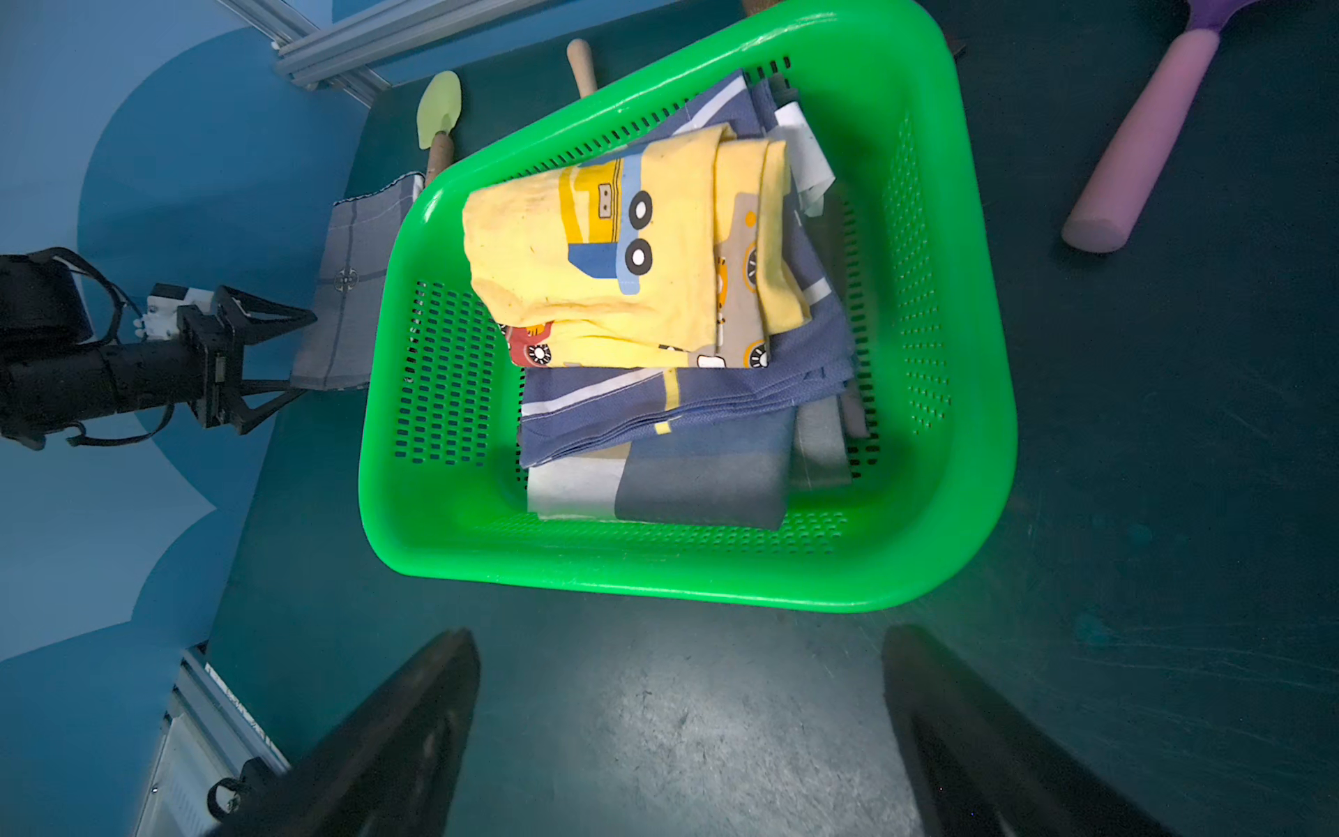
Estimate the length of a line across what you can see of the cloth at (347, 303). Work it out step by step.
Physical size ≈ 22.6 cm
Edges: (324, 389), (379, 191)
Size in pixels = √((379 − 324)² + (389 − 191)²) = 205 px
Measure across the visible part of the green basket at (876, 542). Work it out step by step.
Physical size ≈ 26.6 cm
Edges: (687, 47), (687, 598)
Size in pixels = 598 − 47 = 551 px
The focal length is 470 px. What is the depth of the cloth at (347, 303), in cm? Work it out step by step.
Depth = focal length × physical size ÷ size in pixels = 470 × 22.6 ÷ 205 = 51.8 cm
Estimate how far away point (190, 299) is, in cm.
44.8
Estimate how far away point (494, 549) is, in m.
0.27
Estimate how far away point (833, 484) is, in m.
0.25
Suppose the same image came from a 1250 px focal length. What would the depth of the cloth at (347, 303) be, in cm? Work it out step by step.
Depth = focal length × physical size ÷ size in pixels = 1250 × 22.6 ÷ 205 = 137.8 cm
